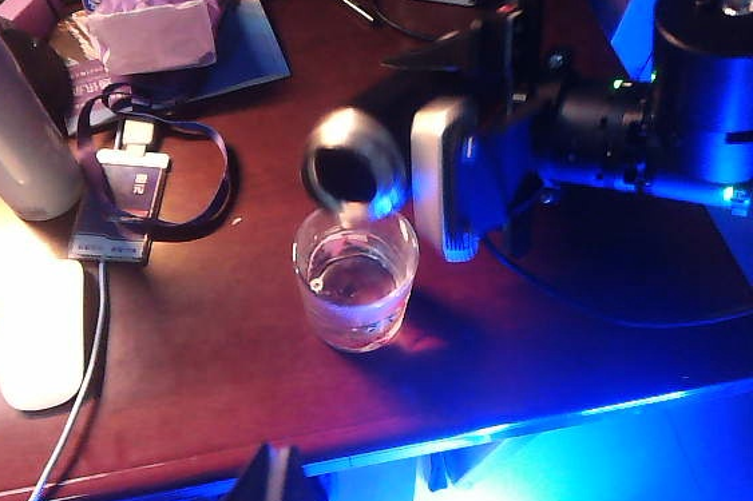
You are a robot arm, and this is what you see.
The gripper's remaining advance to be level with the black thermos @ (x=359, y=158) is 20.8cm.
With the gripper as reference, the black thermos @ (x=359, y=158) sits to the right.
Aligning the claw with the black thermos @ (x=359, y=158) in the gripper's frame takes 1.8cm to the right and 4.1cm down.
